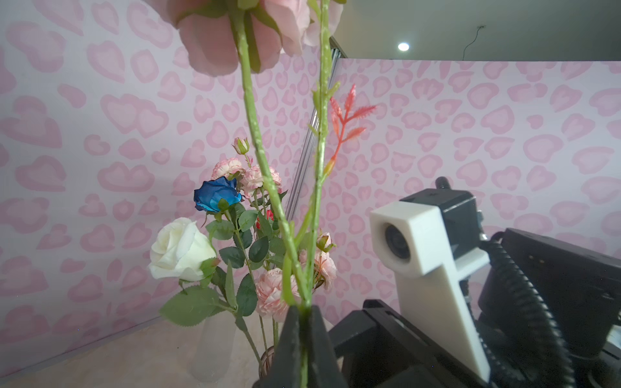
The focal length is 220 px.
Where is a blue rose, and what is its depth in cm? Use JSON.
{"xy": [218, 189], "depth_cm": 31.4}
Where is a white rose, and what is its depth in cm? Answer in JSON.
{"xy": [182, 247], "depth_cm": 18.8}
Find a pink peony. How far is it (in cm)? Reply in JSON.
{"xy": [272, 306], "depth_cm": 31.5}
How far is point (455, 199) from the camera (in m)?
0.106
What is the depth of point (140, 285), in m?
0.572
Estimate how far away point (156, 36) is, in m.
0.457
